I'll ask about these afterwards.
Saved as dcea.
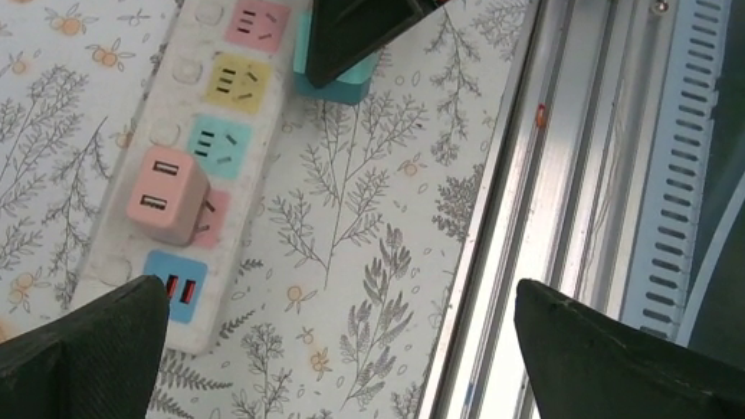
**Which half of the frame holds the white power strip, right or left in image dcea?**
Left.

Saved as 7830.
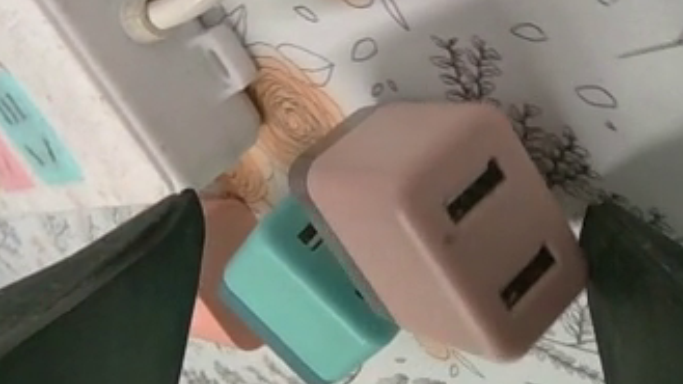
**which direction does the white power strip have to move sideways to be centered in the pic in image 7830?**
Right.

